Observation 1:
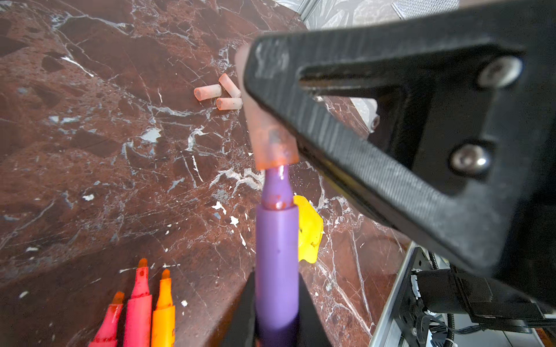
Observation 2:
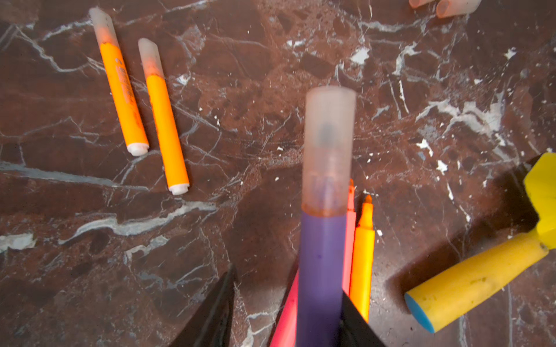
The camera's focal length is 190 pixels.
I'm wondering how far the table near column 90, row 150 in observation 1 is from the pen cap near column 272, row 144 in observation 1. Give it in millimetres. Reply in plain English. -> distance from the pen cap near column 272, row 144 in observation 1 to the table near column 90, row 150 in observation 1 is roughly 199 millimeters
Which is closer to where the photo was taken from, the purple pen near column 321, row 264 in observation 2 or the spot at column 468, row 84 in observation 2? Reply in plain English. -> From the camera's viewpoint, the closer of the purple pen near column 321, row 264 in observation 2 and the spot at column 468, row 84 in observation 2 is the purple pen near column 321, row 264 in observation 2.
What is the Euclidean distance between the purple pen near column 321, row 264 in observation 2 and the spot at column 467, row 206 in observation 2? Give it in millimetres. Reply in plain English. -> Between the purple pen near column 321, row 264 in observation 2 and the spot at column 467, row 206 in observation 2, the distance is 192 millimeters.
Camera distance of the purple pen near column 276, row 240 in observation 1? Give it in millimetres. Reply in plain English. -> The camera depth at the purple pen near column 276, row 240 in observation 1 is 60 millimeters.
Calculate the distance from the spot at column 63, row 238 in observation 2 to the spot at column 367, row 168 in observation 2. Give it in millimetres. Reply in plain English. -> The distance separating the spot at column 63, row 238 in observation 2 and the spot at column 367, row 168 in observation 2 is roughly 261 millimeters.
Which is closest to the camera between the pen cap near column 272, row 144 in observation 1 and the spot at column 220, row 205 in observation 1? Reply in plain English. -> Between the pen cap near column 272, row 144 in observation 1 and the spot at column 220, row 205 in observation 1, the one closer to the camera is the pen cap near column 272, row 144 in observation 1.
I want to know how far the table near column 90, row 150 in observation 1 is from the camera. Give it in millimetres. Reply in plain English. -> The camera depth at the table near column 90, row 150 in observation 1 is 173 millimeters.
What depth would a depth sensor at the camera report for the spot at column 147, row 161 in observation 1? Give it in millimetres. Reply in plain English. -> The camera sees the spot at column 147, row 161 in observation 1 at a depth of 197 millimeters.
